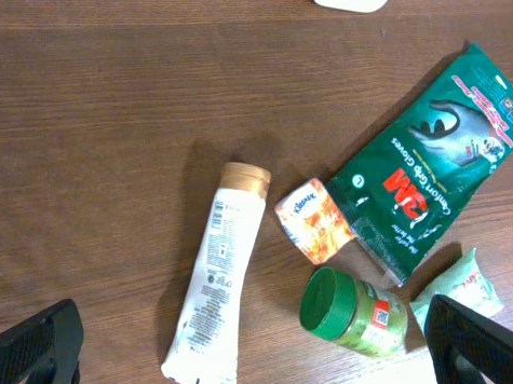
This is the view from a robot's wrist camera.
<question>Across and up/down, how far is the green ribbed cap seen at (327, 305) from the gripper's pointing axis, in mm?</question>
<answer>right 66 millimeters and down 157 millimeters</answer>
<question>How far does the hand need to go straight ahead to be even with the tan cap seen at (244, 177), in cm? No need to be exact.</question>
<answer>23 centimeters</answer>
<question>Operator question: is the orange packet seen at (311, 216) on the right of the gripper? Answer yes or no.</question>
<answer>yes</answer>
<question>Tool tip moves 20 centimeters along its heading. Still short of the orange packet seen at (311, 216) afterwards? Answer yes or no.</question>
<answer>yes</answer>
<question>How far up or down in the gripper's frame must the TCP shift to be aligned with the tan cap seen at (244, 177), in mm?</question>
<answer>down 55 millimeters</answer>
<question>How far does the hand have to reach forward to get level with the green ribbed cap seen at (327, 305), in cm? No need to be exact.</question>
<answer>17 centimeters</answer>
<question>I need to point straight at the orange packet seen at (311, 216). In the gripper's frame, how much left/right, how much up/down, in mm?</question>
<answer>right 56 millimeters and down 102 millimeters</answer>
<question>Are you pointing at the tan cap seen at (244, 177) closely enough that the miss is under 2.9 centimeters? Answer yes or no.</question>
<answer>no</answer>
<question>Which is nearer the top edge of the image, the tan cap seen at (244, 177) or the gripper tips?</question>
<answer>the tan cap seen at (244, 177)</answer>
